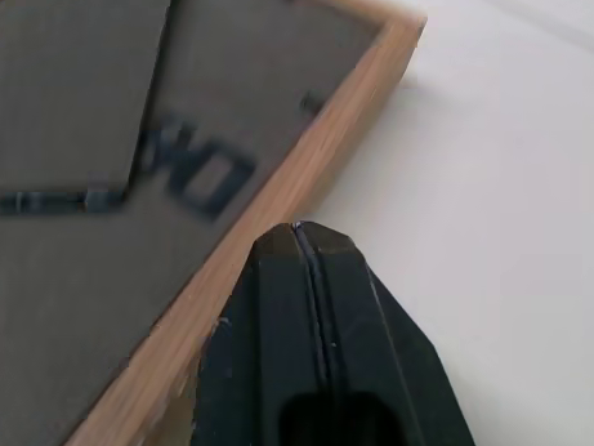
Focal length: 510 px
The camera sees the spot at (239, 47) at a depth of 147 millimeters.
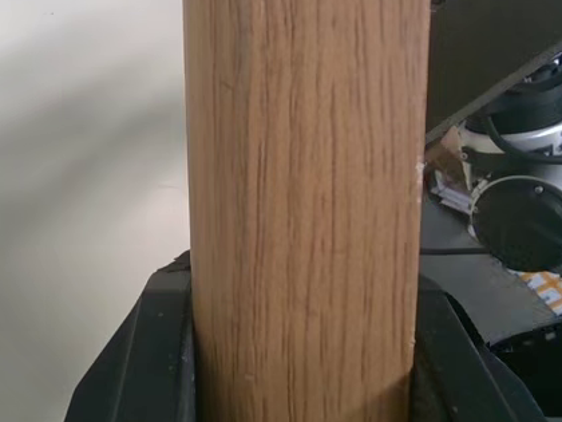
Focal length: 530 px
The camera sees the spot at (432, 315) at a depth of 75 millimeters.
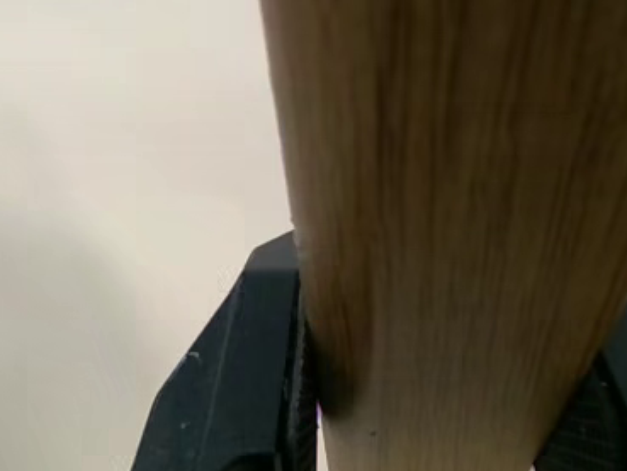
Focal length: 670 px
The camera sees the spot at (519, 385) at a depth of 66 millimeters.
